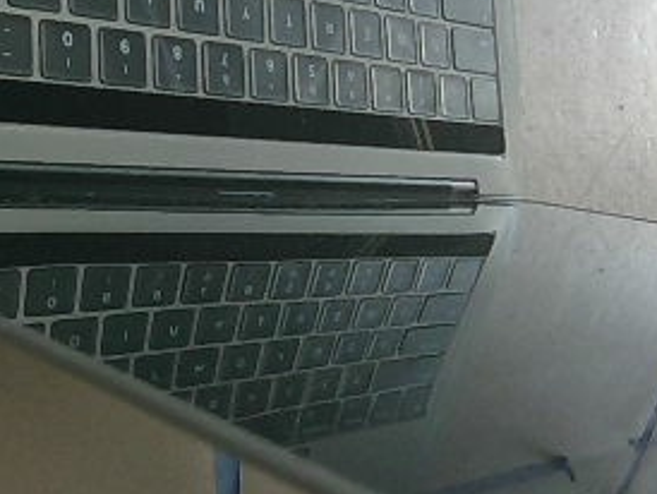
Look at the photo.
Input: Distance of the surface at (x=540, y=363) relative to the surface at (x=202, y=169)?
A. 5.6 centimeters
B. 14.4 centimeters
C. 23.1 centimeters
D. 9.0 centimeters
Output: B. 14.4 centimeters
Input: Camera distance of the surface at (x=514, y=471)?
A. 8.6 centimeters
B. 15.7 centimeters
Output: B. 15.7 centimeters
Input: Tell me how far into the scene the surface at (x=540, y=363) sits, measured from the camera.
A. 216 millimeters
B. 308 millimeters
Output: A. 216 millimeters
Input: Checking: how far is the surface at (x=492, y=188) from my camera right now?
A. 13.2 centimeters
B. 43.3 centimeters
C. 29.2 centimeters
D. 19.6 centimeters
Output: B. 43.3 centimeters
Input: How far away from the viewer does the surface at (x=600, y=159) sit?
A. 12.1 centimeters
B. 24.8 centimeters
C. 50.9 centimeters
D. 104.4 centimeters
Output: C. 50.9 centimeters
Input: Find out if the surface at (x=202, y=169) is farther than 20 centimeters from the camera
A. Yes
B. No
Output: A. Yes
